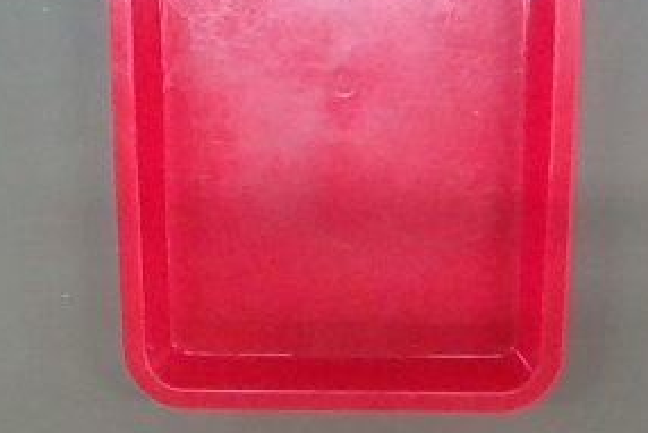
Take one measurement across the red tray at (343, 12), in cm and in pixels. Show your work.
Physical size ≈ 26.1 cm
Edges: (114, 121), (572, 121)
Apparent size = 572 - 114 = 458 px
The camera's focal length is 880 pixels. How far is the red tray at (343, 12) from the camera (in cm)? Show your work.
Distance = focal length × physical size / apparent size = 880 × 26.1 / 458 = 50.1 cm
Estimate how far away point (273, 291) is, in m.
0.55
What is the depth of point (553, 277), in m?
0.52
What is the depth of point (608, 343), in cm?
55.0
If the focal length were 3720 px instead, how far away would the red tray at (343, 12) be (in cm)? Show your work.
Distance = focal length × physical size / apparent size = 3720 × 26.1 / 458 = 212.0 cm
